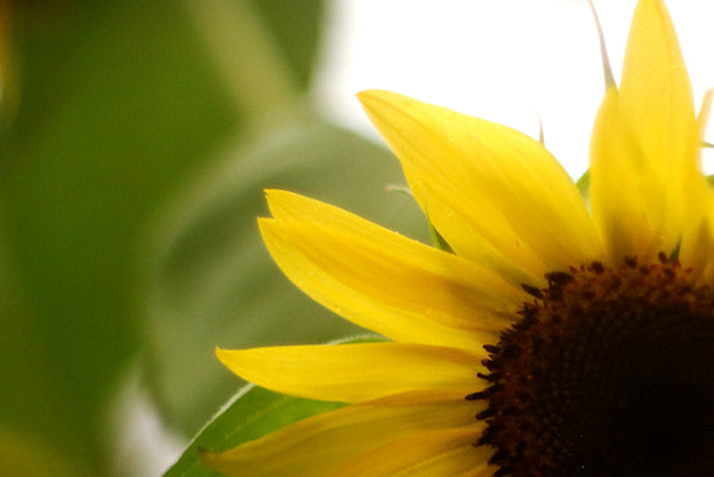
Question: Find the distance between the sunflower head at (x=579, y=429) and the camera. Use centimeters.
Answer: 29.8 cm

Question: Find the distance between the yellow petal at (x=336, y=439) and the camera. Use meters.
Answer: 0.277 m

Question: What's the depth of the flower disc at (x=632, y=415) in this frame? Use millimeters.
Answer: 292 mm

